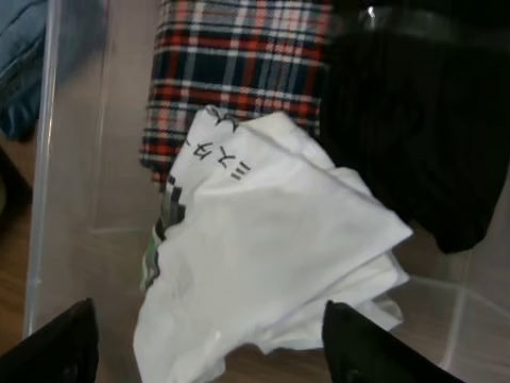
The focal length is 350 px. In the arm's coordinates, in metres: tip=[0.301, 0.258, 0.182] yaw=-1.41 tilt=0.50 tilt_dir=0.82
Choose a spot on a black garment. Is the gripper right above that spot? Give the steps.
Black garment: pixel (426, 99)
Going straight down, the gripper lands at: (278, 245)
Error right in the picture ~ 0.073 m
Error up in the picture ~ 0.078 m
Picture right, in the arm's axes = (cos(yaw), sin(yaw)) = (cos(-1.41), sin(-1.41)) = (0.160, -0.987)
Picture up, in the arm's axes = (-sin(yaw), cos(yaw)) = (0.987, 0.160)
Move = error right * picture right + error up * picture up = 0.073 * (0.160, -0.987) + 0.078 * (0.987, 0.160) = (0.089, -0.060) m
Target = tip + move = (0.301, 0.258) + (0.089, -0.060) = (0.390, 0.198) m
Length of the move = sqrt(0.089**2 + (-0.060)**2) = 0.107 m
Lined up (within 0.02 m)? 0.107 >= 0.02, so no
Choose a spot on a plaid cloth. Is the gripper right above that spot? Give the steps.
Plaid cloth: pixel (239, 52)
Going straight down, the gripper lands at: (278, 245)
Error right in the picture ~ -0.033 m
Error up in the picture ~ 0.122 m
Picture right, in the arm's axes = (cos(yaw), sin(yaw)) = (cos(-1.41), sin(-1.41)) = (0.160, -0.987)
Picture up, in the arm's axes = (-sin(yaw), cos(yaw)) = (0.987, 0.160)
Move = error right * picture right + error up * picture up = -0.033 * (0.160, -0.987) + 0.122 * (0.987, 0.160) = (0.115, 0.052) m
Target = tip + move = (0.301, 0.258) + (0.115, 0.052) = (0.416, 0.310) m
Length of the move = sqrt(0.115**2 + 0.052**2) = 0.126 m
Lined up (within 0.02 m)? 0.126 >= 0.02, so no
